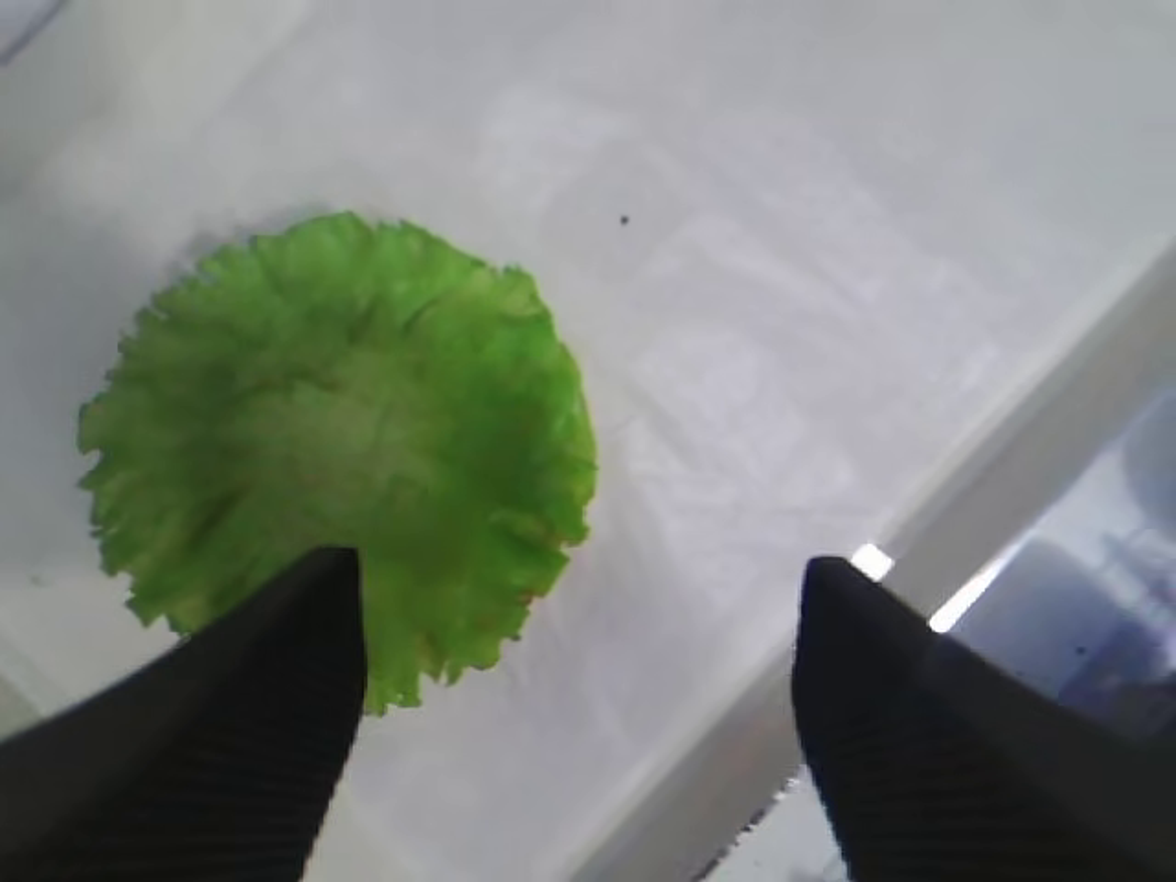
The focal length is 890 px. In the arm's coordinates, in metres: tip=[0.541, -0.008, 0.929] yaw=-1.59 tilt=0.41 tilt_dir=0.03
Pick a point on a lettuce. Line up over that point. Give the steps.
Lettuce: at (342, 443)
Spot straight below the gripper: (595, 524)
Gap right in the image: about -0.058 m
Gap up in the image: about 0.020 m
Image right, in the arm's axes = (cos(yaw), sin(yaw)) = (cos(-1.59), sin(-1.59)) = (-0.019, -1.000)
Image up, in the arm's axes = (-sin(yaw), cos(yaw)) = (1.000, -0.019)
Move = gap right * image right + gap up * image up = -0.058 * (-0.019, -1.000) + 0.020 * (1.000, -0.019) = (0.021, 0.058) m
New position = tip + move = (0.541, -0.008) + (0.021, 0.058) = (0.562, 0.050) m
Length of the move = sqrt(0.021^2 + 0.058^2) = 0.062 m
Lined up already (within 0.02 m)? 0.062 >= 0.02, so no
